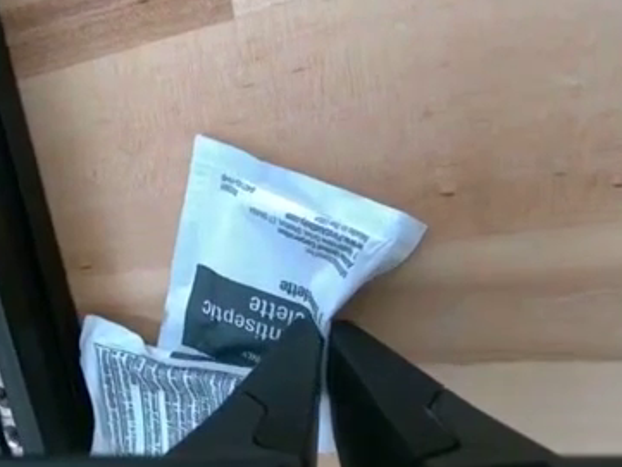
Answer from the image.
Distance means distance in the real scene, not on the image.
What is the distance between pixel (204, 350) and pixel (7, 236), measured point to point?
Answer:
I get 5 cm.
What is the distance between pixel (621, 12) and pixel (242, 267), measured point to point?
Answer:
I get 8 cm.
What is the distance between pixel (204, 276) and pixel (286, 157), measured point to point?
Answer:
I get 3 cm.
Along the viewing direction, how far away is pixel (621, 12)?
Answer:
About 9 cm from the camera.
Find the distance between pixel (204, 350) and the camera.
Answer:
It's 12 cm away.
